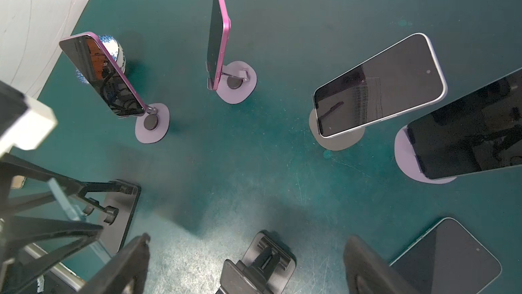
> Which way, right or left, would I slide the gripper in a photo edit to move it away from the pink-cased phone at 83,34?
right
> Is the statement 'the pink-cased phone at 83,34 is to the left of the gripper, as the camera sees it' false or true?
true
